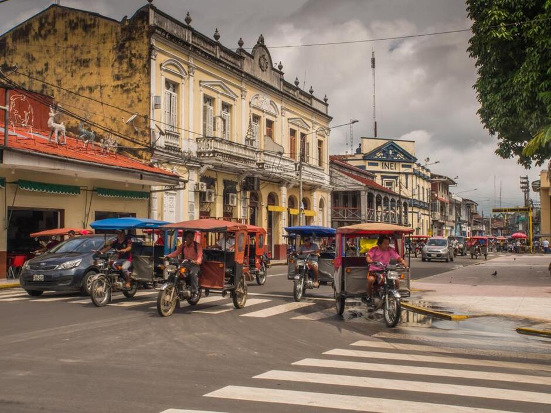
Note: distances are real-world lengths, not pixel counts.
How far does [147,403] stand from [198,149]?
2564cm

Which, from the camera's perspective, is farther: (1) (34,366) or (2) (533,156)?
(2) (533,156)

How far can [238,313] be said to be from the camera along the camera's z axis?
1309cm

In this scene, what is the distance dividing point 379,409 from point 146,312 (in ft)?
26.9

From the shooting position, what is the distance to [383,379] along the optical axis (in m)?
6.89

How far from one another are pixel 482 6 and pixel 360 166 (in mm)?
50403

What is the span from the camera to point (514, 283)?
2152 centimetres

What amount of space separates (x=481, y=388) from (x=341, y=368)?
5.80ft

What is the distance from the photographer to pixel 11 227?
22031mm

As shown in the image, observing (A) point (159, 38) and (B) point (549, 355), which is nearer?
(B) point (549, 355)

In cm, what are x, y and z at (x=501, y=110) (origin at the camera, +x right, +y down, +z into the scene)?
(739, -314, 1930)

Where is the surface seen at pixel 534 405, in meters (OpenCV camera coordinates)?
(2.54, 1.95, 5.79)

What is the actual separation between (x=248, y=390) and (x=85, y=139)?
73.5 feet

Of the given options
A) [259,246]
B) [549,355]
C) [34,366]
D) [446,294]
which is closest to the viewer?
[34,366]

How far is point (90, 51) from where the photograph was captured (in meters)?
29.0

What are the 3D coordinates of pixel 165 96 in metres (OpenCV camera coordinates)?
(-5.31, -5.30, 28.53)

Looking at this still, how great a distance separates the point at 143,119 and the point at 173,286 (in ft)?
53.3

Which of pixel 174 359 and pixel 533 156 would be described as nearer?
pixel 174 359

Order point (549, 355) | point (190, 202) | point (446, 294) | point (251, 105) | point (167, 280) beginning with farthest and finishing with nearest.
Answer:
1. point (251, 105)
2. point (190, 202)
3. point (446, 294)
4. point (167, 280)
5. point (549, 355)

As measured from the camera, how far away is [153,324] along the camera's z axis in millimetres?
11062

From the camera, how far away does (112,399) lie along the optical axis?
230 inches

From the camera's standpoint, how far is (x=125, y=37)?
27.8m

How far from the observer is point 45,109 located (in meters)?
27.2
